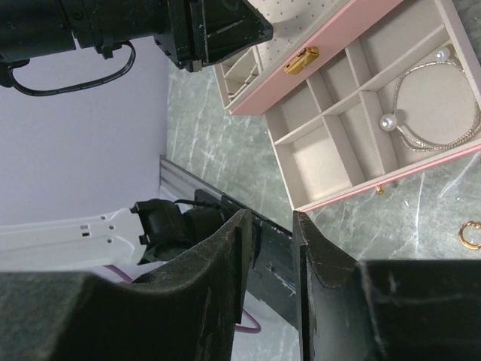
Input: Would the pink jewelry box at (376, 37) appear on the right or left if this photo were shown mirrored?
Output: Left
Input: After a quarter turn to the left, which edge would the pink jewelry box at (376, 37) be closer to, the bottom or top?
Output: Top
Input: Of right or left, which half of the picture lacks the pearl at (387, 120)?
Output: Left
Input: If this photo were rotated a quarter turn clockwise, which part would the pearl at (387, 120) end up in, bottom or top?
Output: Bottom
